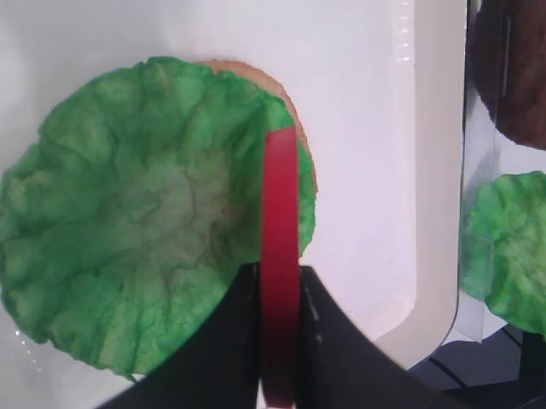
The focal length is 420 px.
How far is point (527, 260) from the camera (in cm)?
26.7
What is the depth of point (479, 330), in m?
0.294
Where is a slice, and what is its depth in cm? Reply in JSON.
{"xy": [280, 213], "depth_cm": 9.4}
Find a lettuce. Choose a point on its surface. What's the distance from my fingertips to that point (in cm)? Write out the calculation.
Where the fingertips would meet: at (277, 281), depth ≈ 12.1 cm
Lettuce: at (136, 231), depth ≈ 14.9 cm
Ahead = object depth - fingertip depth = 14.9 - 12.1 = 2.8 cm
Right of the fingertips ≈ -5.0 cm
Down from the fingertips ≈ -1.2 cm
Straight-line distance = √(ahead² + right² + down²) = √(2.8² + (-5.0)² + (-1.2)²) = 5.9 cm
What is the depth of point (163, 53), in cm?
15.3
